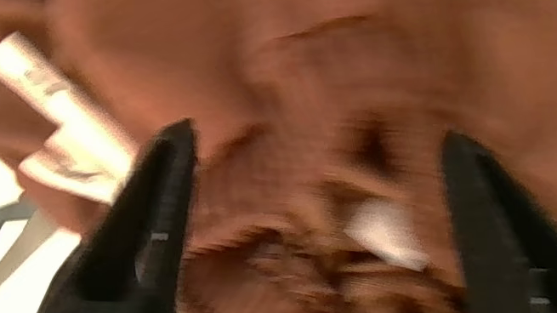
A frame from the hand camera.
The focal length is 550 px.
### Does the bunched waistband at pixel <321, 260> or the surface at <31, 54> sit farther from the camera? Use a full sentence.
Of the bunched waistband at pixel <321, 260> and the surface at <31, 54>, the one sitting further away is the surface at <31, 54>.

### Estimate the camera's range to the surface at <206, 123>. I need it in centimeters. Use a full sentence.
The surface at <206, 123> lies at roughly 17.7 cm from the camera.

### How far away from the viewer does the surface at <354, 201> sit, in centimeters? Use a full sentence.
The z-distance from the camera to the surface at <354, 201> is 17.1 cm.

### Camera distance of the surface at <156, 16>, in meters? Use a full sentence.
The range from the camera to the surface at <156, 16> is 0.182 m.

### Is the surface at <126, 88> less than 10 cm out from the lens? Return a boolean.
False

